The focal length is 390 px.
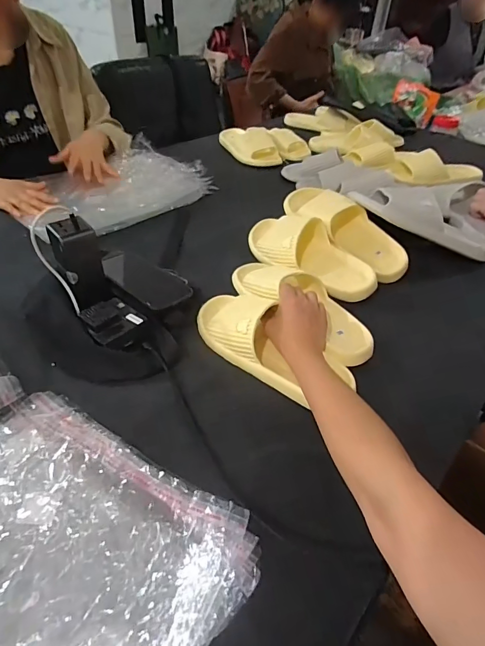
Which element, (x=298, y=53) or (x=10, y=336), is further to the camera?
(x=298, y=53)

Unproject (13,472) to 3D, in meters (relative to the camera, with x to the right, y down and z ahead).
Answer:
(-0.224, 0.146, 0.382)

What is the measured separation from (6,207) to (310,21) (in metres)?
1.635

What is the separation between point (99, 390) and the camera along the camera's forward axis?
1.575 feet

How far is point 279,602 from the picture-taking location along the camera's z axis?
13.94 inches

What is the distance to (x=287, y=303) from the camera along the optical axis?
0.521 meters

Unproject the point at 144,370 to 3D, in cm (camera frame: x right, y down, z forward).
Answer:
(-12.5, 6.1, 50.1)

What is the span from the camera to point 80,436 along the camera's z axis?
0.413 meters

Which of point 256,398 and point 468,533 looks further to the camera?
point 256,398

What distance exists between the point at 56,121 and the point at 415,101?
1.288 m

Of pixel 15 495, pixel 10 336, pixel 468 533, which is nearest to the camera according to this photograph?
pixel 468 533

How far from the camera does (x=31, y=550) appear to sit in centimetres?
34.2

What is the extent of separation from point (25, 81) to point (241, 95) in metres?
1.232

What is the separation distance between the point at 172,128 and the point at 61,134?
25.99 inches

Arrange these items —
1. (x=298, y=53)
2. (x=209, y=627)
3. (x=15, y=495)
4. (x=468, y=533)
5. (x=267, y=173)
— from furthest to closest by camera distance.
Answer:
(x=298, y=53) > (x=267, y=173) > (x=15, y=495) > (x=209, y=627) > (x=468, y=533)

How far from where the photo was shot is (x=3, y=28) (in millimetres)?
913

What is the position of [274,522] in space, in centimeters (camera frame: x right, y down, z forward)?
(3.2, 19.7, 38.6)

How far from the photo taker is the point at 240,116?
2.021 meters

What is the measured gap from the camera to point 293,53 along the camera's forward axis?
1775mm

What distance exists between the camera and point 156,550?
0.340m

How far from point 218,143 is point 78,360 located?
932 mm

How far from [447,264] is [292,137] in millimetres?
706

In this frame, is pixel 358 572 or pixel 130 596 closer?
pixel 130 596
